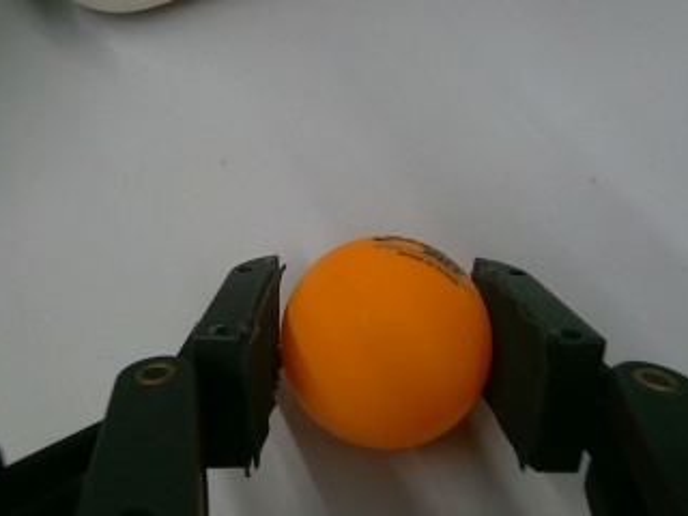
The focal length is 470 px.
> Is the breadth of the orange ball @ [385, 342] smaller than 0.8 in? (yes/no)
no
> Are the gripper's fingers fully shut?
No, they are held apart with the ball between them.
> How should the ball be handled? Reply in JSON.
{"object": "ball", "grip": "centred between both fingers", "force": "light", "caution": "avoid squeezing hard, as it may dent or slip out"}
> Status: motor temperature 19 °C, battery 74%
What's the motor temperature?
The motor temperature is 19 °C.
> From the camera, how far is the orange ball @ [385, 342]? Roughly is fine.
3 in
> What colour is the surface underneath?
Pale grey or white
